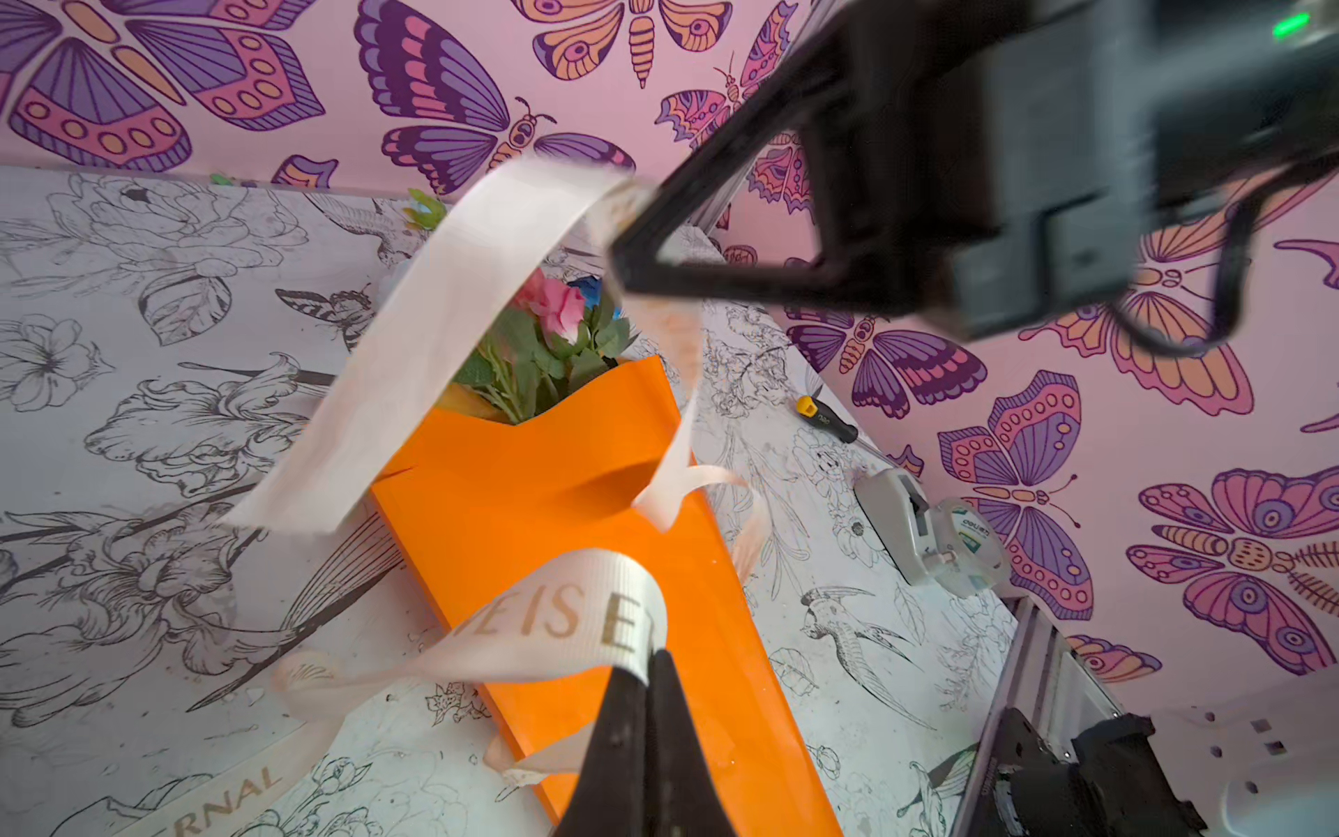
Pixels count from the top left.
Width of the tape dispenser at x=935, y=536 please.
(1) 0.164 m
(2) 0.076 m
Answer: 1
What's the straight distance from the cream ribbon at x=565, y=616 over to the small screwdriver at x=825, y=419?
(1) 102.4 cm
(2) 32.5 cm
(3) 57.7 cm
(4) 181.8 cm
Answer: 3
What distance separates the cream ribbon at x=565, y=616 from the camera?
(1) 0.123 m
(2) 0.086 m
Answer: 2
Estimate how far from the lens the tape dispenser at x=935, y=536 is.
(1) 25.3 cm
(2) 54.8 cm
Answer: 2
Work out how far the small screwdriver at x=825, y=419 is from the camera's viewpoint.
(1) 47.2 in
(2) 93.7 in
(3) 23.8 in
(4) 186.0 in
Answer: 3
